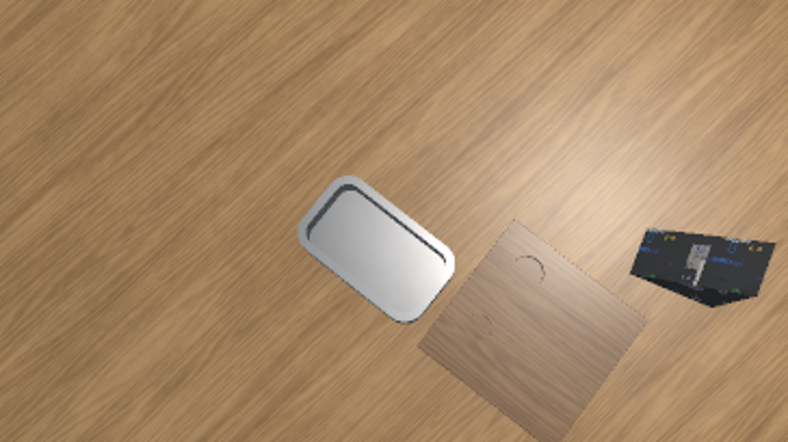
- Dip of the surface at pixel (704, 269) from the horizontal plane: 58 deg
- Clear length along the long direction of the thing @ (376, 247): 137 mm
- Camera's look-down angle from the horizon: 81 deg
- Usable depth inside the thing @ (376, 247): 36 mm
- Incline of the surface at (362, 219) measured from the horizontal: 0 deg
